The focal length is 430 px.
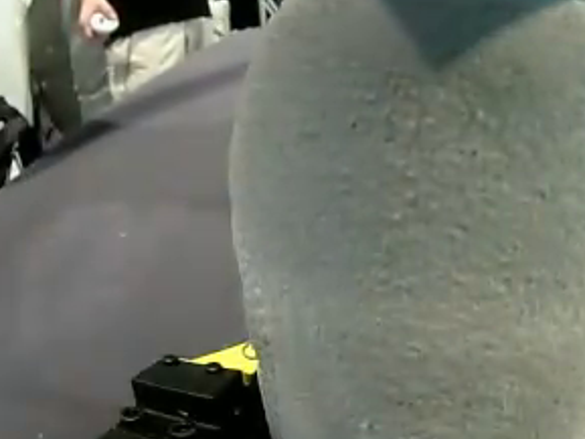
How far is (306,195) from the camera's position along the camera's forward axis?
0.177 ft

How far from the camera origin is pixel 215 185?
0.274 meters

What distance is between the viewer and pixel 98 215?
10.58 inches

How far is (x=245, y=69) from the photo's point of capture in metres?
0.534

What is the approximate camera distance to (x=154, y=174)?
0.304 meters

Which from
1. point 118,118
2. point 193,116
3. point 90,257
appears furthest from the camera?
point 118,118

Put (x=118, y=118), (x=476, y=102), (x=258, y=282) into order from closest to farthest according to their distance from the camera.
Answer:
(x=476, y=102)
(x=258, y=282)
(x=118, y=118)

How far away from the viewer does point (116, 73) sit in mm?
1035

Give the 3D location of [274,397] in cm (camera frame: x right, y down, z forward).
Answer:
(-0.5, 2.9, 6.7)

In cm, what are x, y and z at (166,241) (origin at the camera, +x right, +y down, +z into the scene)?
(-7.0, 1.3, 22.9)

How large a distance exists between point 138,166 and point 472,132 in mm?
317

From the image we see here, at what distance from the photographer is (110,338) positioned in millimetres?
174

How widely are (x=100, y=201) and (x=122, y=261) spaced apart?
88mm

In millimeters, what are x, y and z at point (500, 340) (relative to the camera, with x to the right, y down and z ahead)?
(24, 15, 46)

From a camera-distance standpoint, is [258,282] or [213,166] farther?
[213,166]

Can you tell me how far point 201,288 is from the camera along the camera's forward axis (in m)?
0.192

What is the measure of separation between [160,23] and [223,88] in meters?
0.701

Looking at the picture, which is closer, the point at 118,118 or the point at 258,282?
the point at 258,282

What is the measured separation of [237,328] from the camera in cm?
16.7

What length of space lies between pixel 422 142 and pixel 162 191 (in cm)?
25.7

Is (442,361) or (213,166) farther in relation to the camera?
(213,166)

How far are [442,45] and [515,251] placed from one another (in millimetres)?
26
